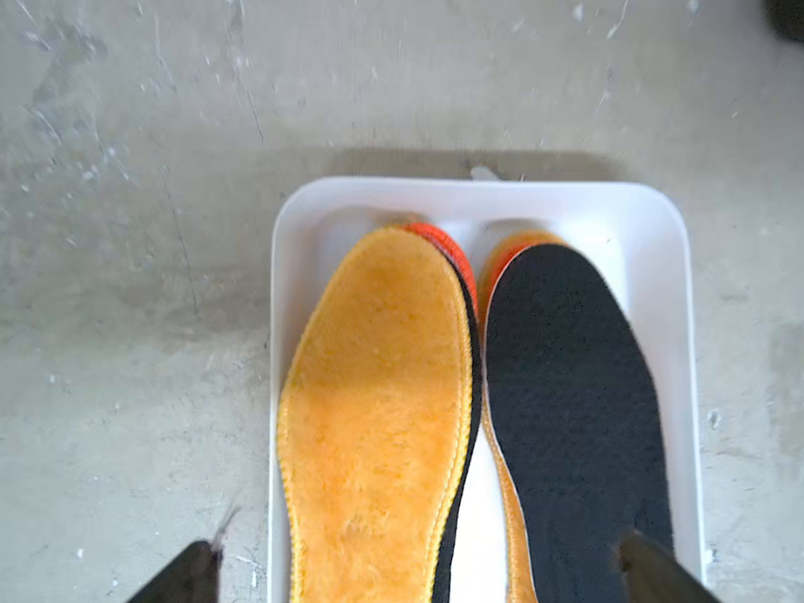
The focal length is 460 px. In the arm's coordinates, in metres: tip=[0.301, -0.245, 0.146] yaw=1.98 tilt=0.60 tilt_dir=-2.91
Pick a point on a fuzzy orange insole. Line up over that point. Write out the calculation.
Fuzzy orange insole: at (373, 418)
Where the gripper would land: (401, 468)
Offset right in the image: about -0.011 m
Offset up in the image: about 0.020 m
Image right, in the arm's axes = (cos(yaw), sin(yaw)) = (cos(1.98), sin(1.98)) = (-0.398, 0.917)
Image up, in the arm's axes = (-sin(yaw), cos(yaw)) = (-0.917, -0.398)
Move = offset right * image right + offset up * image up = -0.011 * (-0.398, 0.917) + 0.020 * (-0.917, -0.398) = (-0.014, -0.018) m
Target = tip + move = (0.301, -0.245) + (-0.014, -0.018) = (0.287, -0.263) m
Distance to move = sqrt((-0.014)^2 + (-0.018)^2) = 0.023 m
Lined up before moving (within 0.02 m)? 0.023 >= 0.02, so no
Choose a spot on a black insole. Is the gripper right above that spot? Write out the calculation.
Black insole: at (571, 405)
Where the gripper would land: (401, 468)
Offset right in the image: about 0.080 m
Offset up in the image: about 0.023 m
Image right, in the arm's axes = (cos(yaw), sin(yaw)) = (cos(1.98), sin(1.98)) = (-0.398, 0.917)
Image up, in the arm's axes = (-sin(yaw), cos(yaw)) = (-0.917, -0.398)
Move = offset right * image right + offset up * image up = 0.080 * (-0.398, 0.917) + 0.023 * (-0.917, -0.398) = (-0.053, 0.064) m
Target = tip + move = (0.301, -0.245) + (-0.053, 0.064) = (0.248, -0.181) m
Distance to move = sqrt((-0.053)^2 + 0.064^2) = 0.083 m
Lined up (within 0.02 m)? 0.083 >= 0.02, so no
